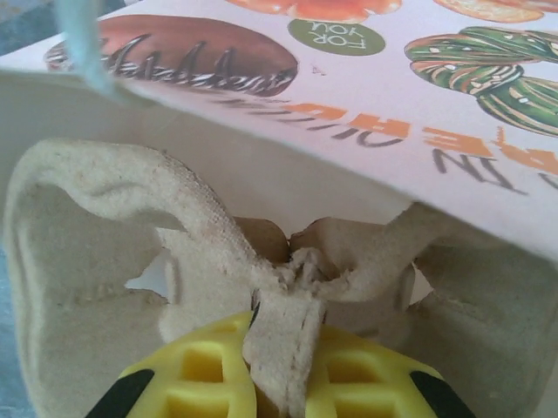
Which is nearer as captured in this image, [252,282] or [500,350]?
[252,282]

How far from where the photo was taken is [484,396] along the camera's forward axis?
96 millimetres

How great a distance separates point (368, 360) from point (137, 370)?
4.4cm

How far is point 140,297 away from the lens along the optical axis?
0.115 meters

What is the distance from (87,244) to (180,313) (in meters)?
0.037

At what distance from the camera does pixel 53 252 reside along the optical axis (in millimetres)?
99

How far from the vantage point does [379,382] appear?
0.194 feet

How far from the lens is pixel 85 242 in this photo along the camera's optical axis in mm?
103

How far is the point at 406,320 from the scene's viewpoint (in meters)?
0.107

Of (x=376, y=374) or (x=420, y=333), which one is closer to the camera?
(x=376, y=374)

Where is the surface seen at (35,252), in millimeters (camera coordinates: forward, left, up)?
(97, 71, -13)

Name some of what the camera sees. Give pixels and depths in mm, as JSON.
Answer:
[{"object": "brown pulp cup carrier", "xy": [78, 262], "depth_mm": 104}]

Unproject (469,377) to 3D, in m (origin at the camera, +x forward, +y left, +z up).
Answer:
(0.097, -0.054, -0.049)

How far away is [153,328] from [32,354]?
0.035 m

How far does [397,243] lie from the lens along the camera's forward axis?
0.064 metres

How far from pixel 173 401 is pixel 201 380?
11 millimetres

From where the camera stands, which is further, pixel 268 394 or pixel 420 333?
pixel 420 333

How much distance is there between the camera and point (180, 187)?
6.4cm
